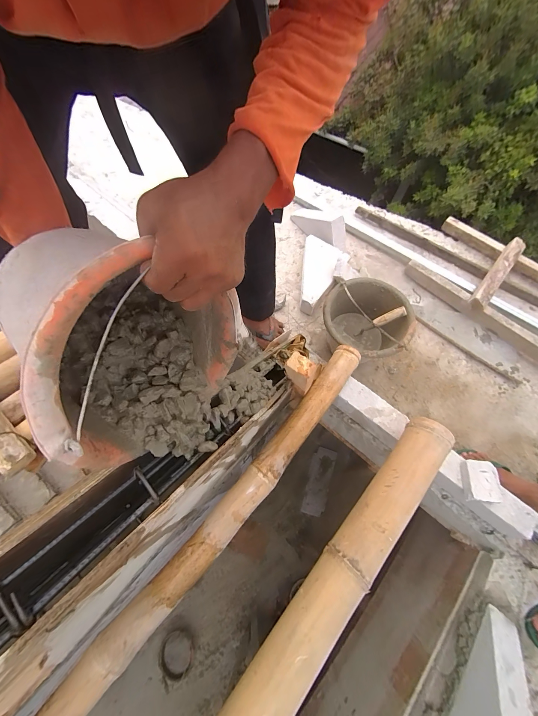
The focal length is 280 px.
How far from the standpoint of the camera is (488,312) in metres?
1.011

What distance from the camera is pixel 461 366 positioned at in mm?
1005

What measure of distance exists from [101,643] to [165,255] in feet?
2.237

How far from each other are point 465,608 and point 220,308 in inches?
39.74

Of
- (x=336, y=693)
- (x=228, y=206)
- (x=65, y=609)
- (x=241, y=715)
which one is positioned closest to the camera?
(x=228, y=206)

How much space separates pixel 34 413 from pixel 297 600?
0.567 metres

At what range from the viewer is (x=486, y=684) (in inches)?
23.94

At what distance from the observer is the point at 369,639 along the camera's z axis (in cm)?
94.0

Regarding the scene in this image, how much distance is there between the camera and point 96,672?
469 mm

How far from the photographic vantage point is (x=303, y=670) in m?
0.463

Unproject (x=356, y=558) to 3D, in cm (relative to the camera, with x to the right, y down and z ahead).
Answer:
(16.5, 38.1, 52.4)

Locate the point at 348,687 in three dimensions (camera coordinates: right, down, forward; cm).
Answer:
(24.8, 102.2, 85.6)

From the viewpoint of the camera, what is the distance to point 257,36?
0.359 m

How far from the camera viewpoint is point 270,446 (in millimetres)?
659

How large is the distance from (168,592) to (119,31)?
2.547ft

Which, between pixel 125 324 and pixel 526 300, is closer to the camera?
pixel 125 324

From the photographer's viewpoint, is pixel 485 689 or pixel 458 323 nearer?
pixel 485 689

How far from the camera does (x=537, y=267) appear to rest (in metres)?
1.094

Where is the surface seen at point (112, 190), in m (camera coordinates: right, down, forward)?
(-0.746, -0.799, 1.316)

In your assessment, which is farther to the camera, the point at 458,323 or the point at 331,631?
the point at 458,323

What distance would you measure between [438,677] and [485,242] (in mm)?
1453

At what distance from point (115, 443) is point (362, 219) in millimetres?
1333

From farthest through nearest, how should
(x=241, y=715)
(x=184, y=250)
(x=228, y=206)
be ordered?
(x=241, y=715)
(x=228, y=206)
(x=184, y=250)
